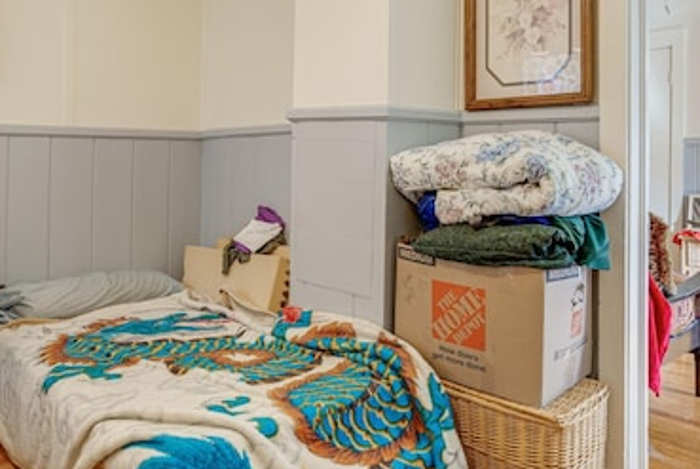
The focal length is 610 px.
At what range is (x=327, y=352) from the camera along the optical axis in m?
2.11

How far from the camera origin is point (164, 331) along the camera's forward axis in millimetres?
2462

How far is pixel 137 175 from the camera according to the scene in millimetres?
3337

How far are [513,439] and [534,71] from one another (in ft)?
3.93

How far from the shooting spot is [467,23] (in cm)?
229

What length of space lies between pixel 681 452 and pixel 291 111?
1.96 metres

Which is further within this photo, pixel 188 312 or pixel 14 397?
pixel 188 312

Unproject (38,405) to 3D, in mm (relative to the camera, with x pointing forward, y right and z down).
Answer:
(1985, -976, 527)

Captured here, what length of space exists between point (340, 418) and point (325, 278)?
0.76 meters

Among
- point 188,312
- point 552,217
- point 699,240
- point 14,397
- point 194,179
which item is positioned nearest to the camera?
point 552,217

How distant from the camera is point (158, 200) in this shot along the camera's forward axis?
343cm

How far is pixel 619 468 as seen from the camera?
2029 millimetres

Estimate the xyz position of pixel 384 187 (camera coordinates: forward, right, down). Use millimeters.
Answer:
(2117, 118, -169)

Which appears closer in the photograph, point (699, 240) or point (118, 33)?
point (118, 33)

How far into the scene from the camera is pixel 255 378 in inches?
74.6

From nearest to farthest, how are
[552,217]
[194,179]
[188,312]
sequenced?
[552,217] < [188,312] < [194,179]

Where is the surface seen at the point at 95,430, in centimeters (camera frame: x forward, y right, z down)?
(167, -67, 50)

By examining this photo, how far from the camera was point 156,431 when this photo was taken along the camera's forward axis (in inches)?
60.6

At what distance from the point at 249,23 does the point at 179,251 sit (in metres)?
1.35

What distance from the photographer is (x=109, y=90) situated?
3181 mm

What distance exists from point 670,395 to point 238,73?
2677 millimetres

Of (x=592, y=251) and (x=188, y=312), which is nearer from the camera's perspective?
(x=592, y=251)

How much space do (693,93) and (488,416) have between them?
13.6 ft
